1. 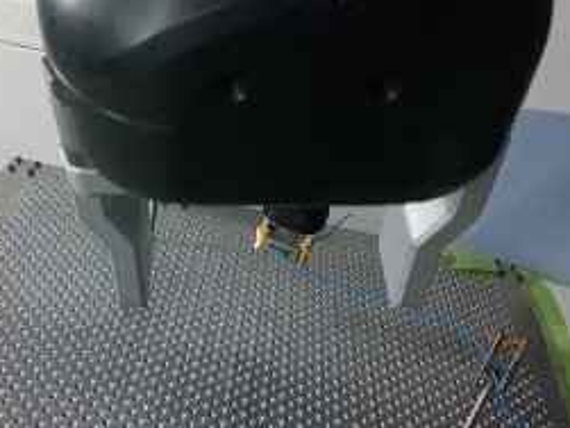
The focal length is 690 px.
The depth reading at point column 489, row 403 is 81.5 cm.
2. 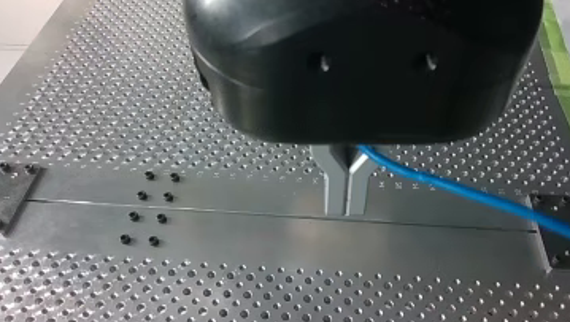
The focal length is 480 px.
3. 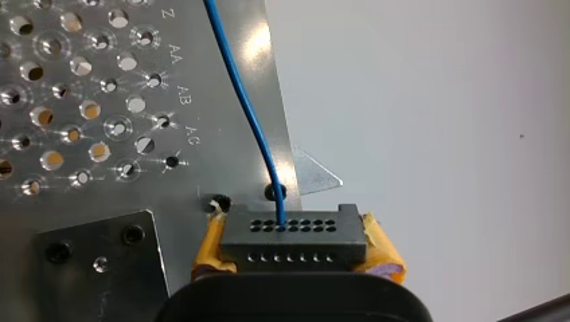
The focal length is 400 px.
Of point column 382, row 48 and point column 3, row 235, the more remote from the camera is point column 382, row 48.
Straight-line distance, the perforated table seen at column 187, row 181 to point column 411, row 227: 15.6 cm.
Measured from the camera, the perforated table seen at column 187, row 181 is 20.0 cm away.
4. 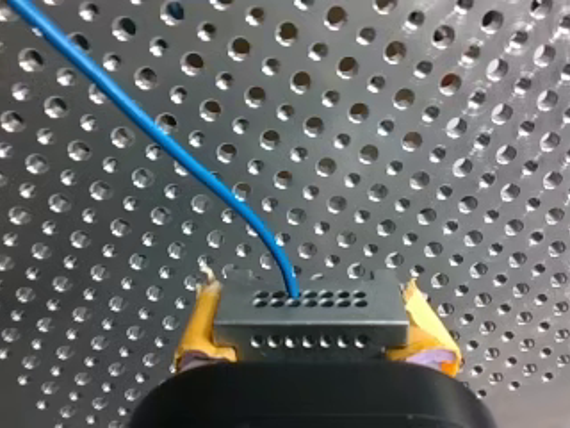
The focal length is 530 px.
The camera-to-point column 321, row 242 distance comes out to 26.3 cm.
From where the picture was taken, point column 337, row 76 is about 22.6 cm away.
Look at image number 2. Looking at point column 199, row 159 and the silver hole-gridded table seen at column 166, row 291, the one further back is point column 199, row 159.
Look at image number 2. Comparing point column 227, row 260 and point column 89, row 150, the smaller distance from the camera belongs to point column 227, row 260.
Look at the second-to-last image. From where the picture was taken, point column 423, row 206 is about 27.5 cm away.
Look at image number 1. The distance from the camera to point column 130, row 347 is 75.1 cm.
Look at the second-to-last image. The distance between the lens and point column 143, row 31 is 19.4 cm.
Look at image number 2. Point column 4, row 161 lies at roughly 60.6 cm from the camera.
